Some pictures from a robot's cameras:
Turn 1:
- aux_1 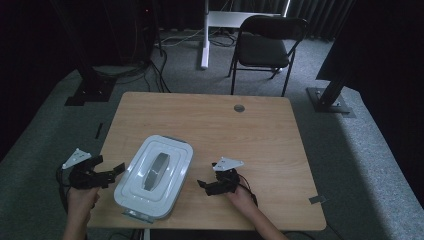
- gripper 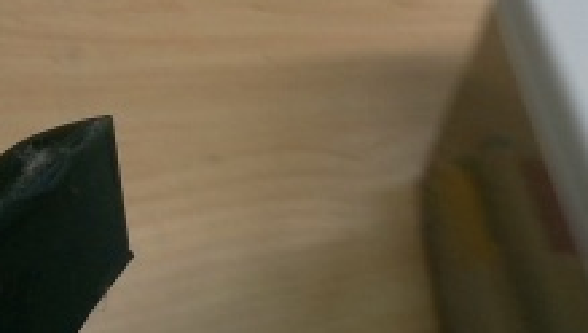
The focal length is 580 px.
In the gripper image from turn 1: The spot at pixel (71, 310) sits 8.0 cm from the camera.
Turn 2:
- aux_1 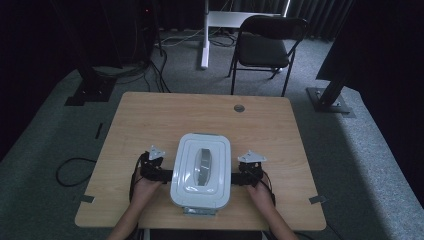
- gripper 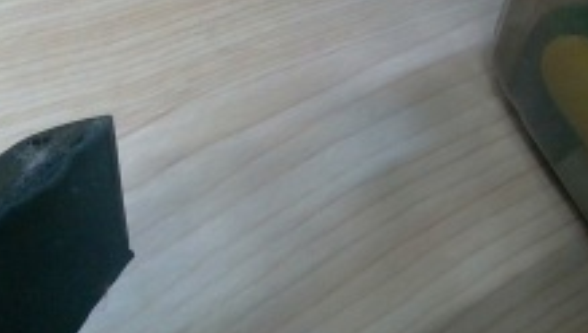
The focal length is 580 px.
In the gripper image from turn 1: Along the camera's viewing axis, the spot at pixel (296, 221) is 25.1 cm out.
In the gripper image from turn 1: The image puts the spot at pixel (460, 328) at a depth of 22.1 cm.
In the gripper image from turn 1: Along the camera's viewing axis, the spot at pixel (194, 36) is 30.3 cm out.
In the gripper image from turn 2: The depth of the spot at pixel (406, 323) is 12.9 cm.
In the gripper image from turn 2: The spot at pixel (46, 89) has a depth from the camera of 15.4 cm.
